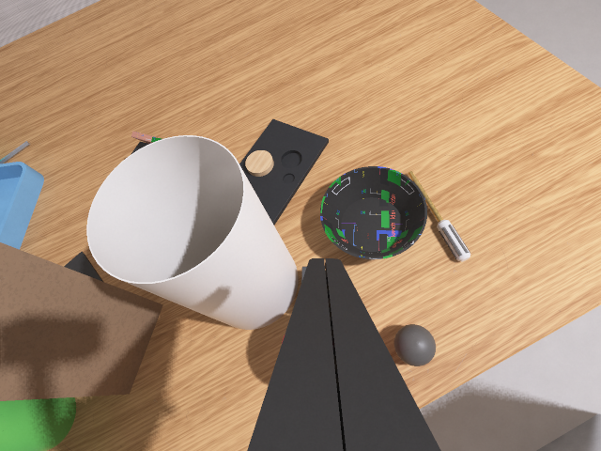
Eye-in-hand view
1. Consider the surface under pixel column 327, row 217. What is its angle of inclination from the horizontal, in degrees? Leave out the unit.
63
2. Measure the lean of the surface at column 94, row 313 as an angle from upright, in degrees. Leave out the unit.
0
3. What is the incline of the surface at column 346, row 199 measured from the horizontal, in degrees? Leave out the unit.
58
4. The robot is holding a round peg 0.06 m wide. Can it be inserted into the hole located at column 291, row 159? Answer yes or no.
No
